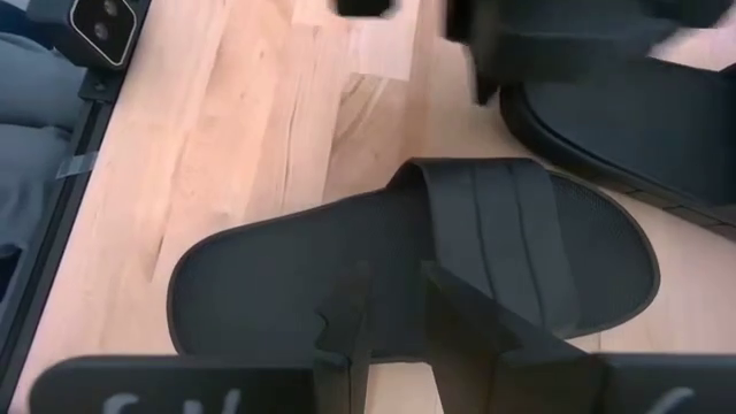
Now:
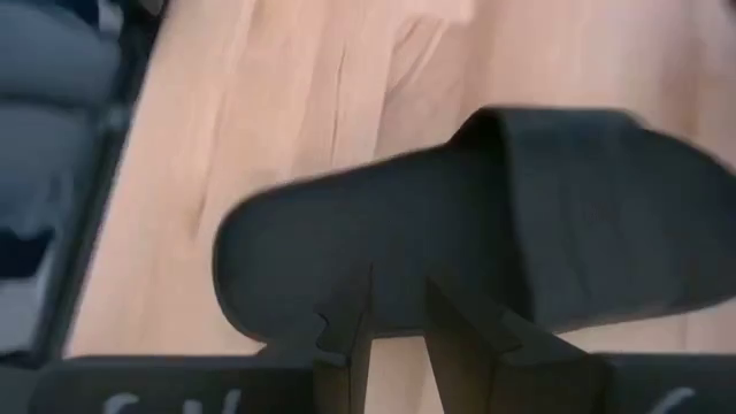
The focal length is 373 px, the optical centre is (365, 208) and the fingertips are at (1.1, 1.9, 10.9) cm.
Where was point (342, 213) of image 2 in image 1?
[290, 254]
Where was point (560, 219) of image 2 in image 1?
[475, 252]
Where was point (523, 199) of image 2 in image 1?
[442, 237]
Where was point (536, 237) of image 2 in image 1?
[455, 269]
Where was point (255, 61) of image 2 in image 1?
[213, 113]
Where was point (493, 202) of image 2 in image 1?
[422, 240]
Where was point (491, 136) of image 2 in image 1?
[419, 183]
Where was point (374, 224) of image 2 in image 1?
[319, 264]
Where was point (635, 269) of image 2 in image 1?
[543, 296]
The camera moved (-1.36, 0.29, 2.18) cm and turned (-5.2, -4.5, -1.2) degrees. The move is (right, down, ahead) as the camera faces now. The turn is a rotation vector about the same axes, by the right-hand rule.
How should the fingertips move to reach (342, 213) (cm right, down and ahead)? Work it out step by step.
Match in image 1: (290, 254)
Lens distortion: small
With the camera's turn undone = (290, 254) rotated by (5.2, 4.5, 1.2) degrees = (320, 218)
Parallax in x = 320 − 342 = -22 px
Pixels from centre = 320 − 365 = -45 px
Depth = (focal length × move right − pixels from centre × move ahead) / parallax = (373 × (-1.36) − (-45) × 2.18) / (-22) = (-507.28 − (-98.1)) / (-22) = -409.18 / (-22) = 18.6 cm
Right of the camera = (x − centre x) × depth / focal length = (342 − 365) × 18.6 / 373 = -1.1 cm
Down from the camera = (y − centre y) × depth / focal length = (213 − 208) × 18.6 / 373 = 0.2 cm
Offset = (right, down, depth) − fingertips = (-1.1, 0.2, 18.6) − (1.1, 1.9, 10.9) = (-2.2, -1.7, 7.7) cm
If I closed now, would that point be between the fingertips? no
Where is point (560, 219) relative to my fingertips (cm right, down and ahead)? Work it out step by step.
Match in image 1: (475, 252)
Lens distortion: small
With the camera's turn undone = (475, 252) rotated by (5.2, 4.5, 1.2) degrees = (506, 221)
Parallax in x = 506 − 560 = -54 px
Pixels from centre = 506 − 365 = 141 px
Depth = (focal length × move right − pixels from centre × move ahead) / parallax = (373 × (-1.36) − 141 × 2.18) / (-54) = (-507.28 − 307.38) / (-54) = -814.66 / (-54) = 15.1 cm
Right of the camera = (x − centre x) × depth / focal length = (560 − 365) × 15.1 / 373 = 7.9 cm
Down from the camera = (y − centre y) × depth / focal length = (219 − 208) × 15.1 / 373 = 0.4 cm
Offset = (right, down, depth) − fingertips = (7.9, 0.4, 15.1) − (1.1, 1.9, 10.9) = (6.8, -1.5, 4.2) cm
If I closed now, would that point be between the fingertips? no
